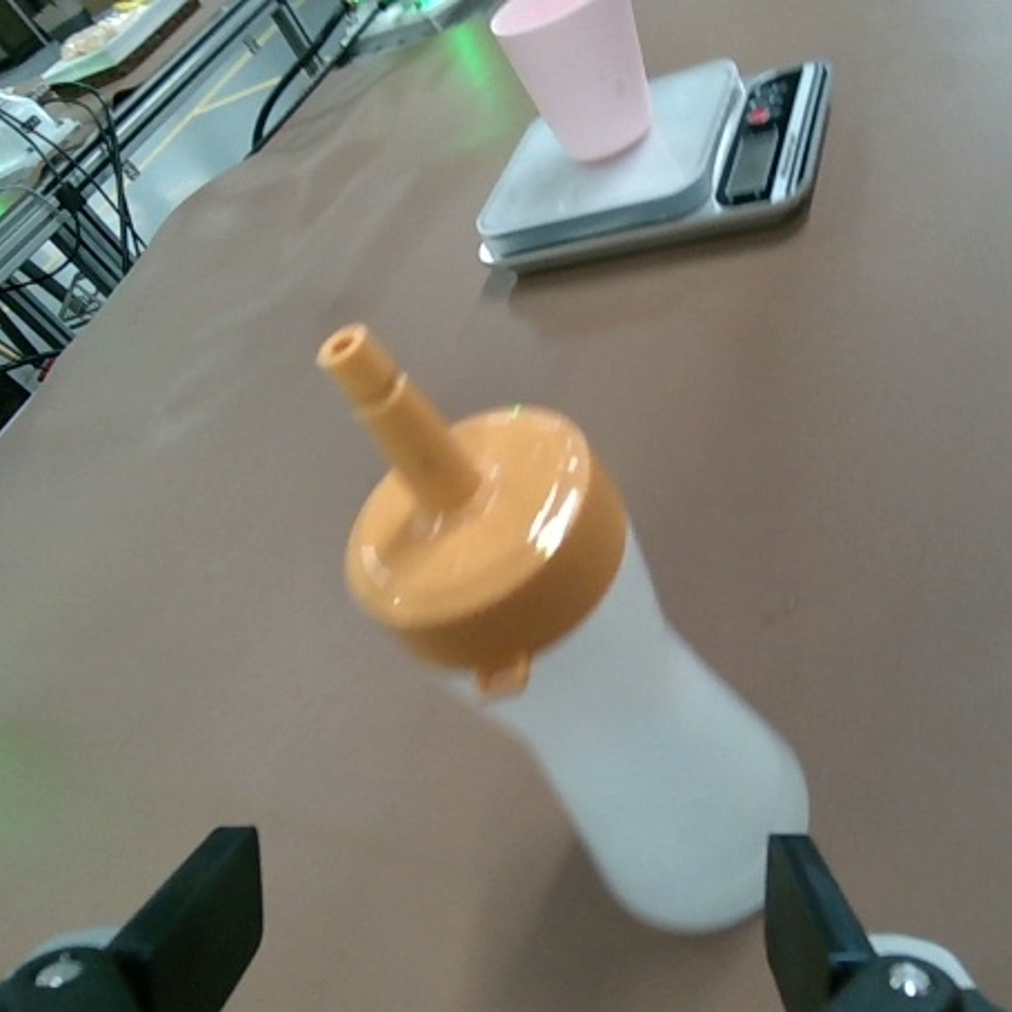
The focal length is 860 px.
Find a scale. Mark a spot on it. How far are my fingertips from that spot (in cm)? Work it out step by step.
Where the fingertips would meet: pixel (520, 850), depth ~ 16.4 cm
Scale: pixel (728, 156), depth ~ 48.1 cm
Forward = object depth - fingertip depth = 48.1 - 16.4 = 31.7 cm
Right of the fingertips ~ 9.6 cm
Down from the fingertips ~ -27.4 cm
Distance = sqrt(forward**2 + right**2 + down**2) = sqrt(31.7**2 + 9.6**2 + (-27.4)**2) = 43.0 cm
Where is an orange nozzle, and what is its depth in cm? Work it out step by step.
Position in the image: (405, 423)
Edges: (338, 331), (463, 504)
Size in pixels = sqrt((463 - 338)**2 + (504 - 331)**2) = 213 px
True size ~ 3.7 cm
Depth = focal length * true size / size in pixels = 860 * 3.7 / 213 = 14.9 cm
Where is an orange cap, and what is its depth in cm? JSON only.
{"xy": [485, 550], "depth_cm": 15.1}
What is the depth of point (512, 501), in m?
0.155
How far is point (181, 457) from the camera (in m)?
0.570
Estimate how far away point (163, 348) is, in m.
0.698
